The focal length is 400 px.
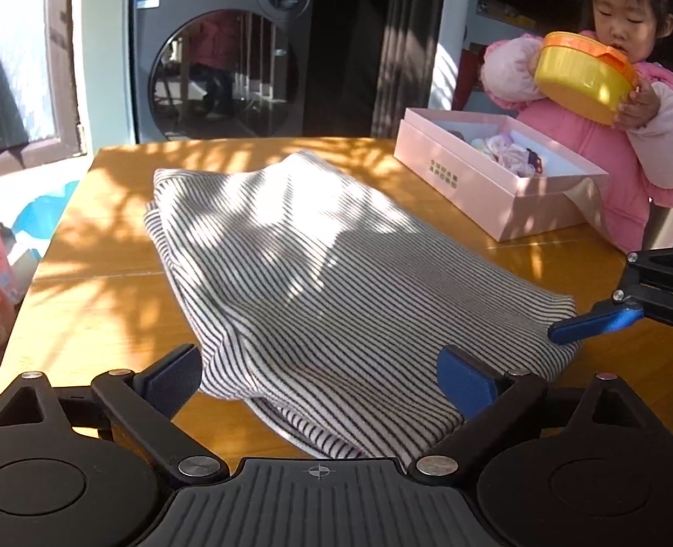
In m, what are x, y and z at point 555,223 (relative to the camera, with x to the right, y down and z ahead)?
(0.246, -0.053, 0.404)

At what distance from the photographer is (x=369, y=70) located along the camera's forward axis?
1.462 metres

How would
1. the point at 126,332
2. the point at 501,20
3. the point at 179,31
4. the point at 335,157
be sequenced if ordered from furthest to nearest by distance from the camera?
the point at 501,20
the point at 179,31
the point at 335,157
the point at 126,332

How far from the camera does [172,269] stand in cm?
22.5

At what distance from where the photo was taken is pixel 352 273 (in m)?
0.244

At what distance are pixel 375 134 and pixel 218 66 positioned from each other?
2.466 ft

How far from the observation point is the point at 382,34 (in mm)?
1388

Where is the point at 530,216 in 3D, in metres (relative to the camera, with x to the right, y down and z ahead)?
(0.197, -0.056, 0.374)

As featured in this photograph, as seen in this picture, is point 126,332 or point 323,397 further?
point 126,332

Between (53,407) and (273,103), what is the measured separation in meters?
1.401

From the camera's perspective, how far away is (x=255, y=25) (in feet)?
3.602

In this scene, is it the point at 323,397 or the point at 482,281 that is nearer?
the point at 323,397

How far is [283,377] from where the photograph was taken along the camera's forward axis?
0.173 metres

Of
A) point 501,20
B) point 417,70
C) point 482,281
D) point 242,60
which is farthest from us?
point 501,20

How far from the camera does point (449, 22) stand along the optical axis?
117.7 centimetres

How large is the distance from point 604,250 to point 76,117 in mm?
1382

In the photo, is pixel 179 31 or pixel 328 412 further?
pixel 179 31

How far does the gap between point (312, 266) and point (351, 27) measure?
1.396 meters

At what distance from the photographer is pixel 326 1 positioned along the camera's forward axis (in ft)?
3.909

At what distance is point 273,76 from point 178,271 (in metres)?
1.235

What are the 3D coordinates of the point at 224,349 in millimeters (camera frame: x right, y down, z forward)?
(-53, 37, 185)

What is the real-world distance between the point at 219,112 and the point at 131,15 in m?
0.453

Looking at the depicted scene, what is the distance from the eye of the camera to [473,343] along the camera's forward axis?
21.0cm
